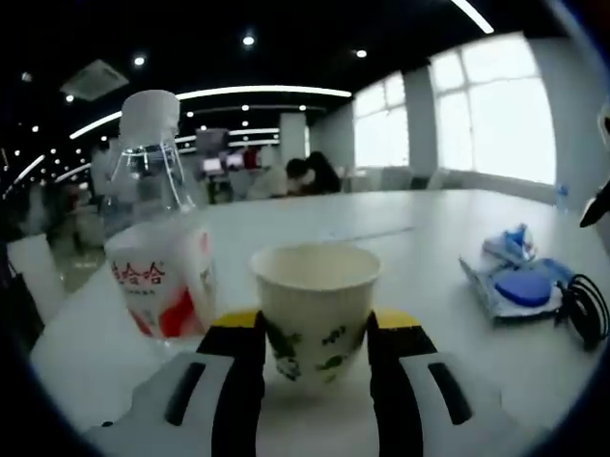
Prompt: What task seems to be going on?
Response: Gripping a paper cup

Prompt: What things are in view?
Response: Bottle, cup, gripper, table, blue packet, black cable, people, windows, ceiling lights

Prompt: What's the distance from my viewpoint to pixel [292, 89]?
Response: 3364 mm

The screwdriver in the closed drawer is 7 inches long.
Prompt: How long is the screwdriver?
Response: The screwdriver is 7 inches long.

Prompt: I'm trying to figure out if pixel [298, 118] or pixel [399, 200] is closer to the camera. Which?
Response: Pixel [399, 200]

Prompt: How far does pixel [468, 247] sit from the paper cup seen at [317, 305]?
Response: 362 mm

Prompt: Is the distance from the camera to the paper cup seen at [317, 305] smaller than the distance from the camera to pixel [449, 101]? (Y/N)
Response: Y

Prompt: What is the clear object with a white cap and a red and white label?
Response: It is a plastic drink bottle.

